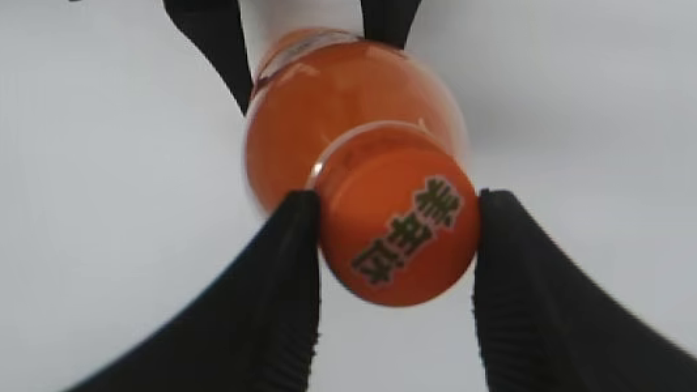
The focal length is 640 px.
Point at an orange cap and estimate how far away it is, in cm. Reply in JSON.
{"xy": [399, 225], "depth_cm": 11.7}
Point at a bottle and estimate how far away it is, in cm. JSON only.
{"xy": [353, 123], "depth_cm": 14.5}
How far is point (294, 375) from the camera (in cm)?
9.6
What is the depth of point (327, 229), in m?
0.118
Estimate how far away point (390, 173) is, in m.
0.118
